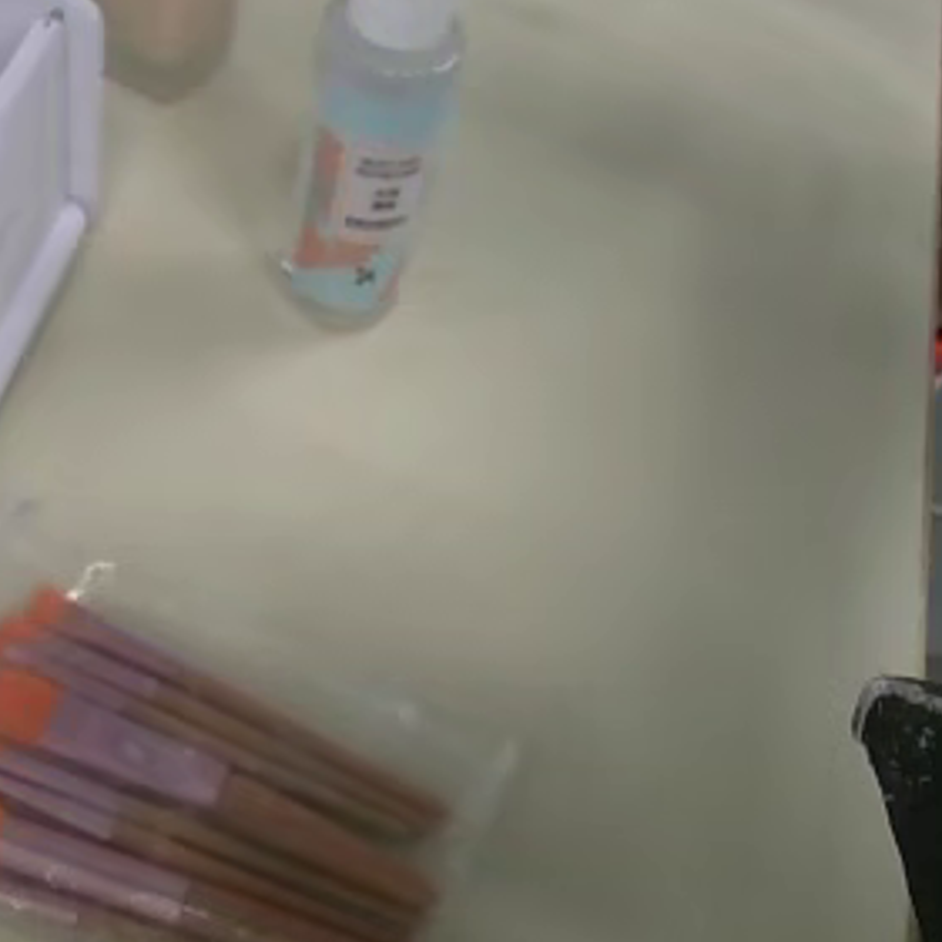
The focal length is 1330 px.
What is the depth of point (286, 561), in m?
0.307
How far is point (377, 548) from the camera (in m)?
0.311
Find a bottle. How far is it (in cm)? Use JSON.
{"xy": [393, 35], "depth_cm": 27.1}
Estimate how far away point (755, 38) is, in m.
0.429
